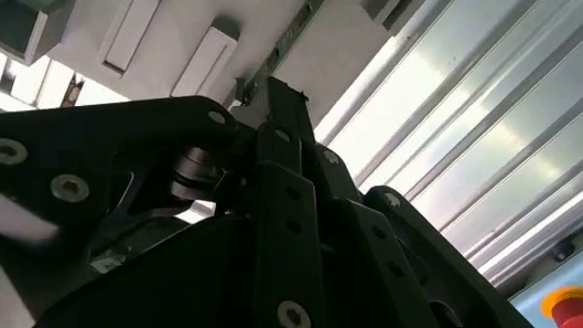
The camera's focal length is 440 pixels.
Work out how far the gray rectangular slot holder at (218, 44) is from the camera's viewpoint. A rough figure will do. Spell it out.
two hundred forty-three millimetres
